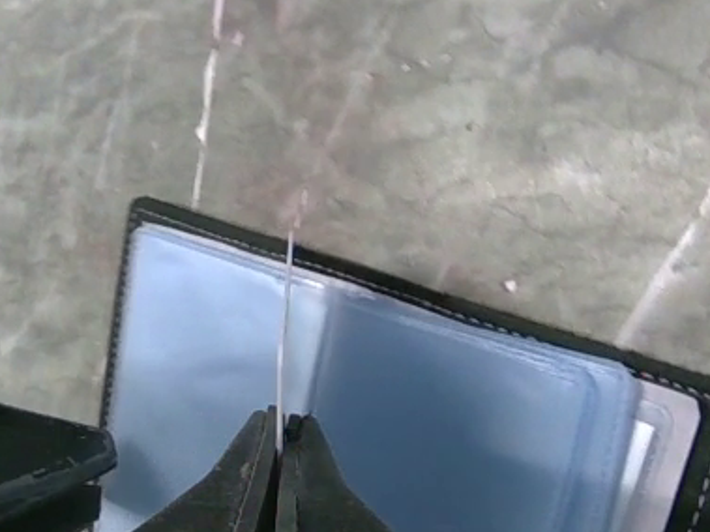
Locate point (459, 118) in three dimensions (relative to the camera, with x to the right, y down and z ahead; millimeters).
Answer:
(21, -29, 168)

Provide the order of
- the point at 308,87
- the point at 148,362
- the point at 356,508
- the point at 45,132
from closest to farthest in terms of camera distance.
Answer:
the point at 356,508
the point at 308,87
the point at 148,362
the point at 45,132

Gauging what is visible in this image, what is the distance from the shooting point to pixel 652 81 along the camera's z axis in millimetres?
147

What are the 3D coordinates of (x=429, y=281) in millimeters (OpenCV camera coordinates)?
(15, 4, 172)

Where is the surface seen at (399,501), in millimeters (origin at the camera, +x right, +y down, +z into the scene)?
(9, 48, 165)

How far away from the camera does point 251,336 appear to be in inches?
7.52

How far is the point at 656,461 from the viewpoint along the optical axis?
0.448ft

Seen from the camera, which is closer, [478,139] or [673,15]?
[673,15]

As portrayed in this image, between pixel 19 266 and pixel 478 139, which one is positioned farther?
pixel 19 266

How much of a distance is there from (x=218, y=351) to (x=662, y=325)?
0.103 meters

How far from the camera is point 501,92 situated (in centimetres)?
16.3

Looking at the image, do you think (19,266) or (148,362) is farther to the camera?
(19,266)

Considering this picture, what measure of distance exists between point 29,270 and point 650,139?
195 mm

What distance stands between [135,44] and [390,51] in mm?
87

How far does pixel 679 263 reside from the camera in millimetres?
143

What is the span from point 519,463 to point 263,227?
86mm

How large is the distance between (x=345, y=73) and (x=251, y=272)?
5.0cm

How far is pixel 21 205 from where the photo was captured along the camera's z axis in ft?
0.863

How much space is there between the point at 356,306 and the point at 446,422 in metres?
0.032

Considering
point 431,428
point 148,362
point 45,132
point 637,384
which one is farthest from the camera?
point 45,132

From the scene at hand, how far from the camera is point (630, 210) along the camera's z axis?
14.8cm

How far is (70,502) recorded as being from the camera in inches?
8.08

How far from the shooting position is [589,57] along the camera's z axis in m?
0.153
